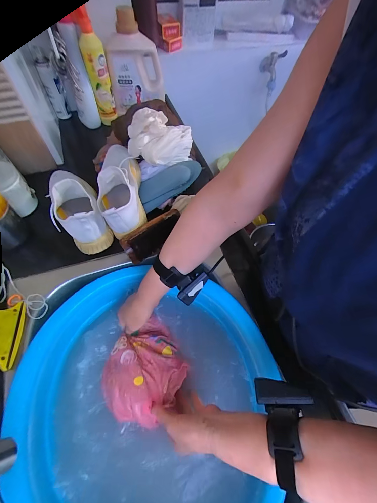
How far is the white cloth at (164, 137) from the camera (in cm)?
53.8
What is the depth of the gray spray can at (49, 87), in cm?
66.7
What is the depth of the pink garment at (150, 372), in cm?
43.9
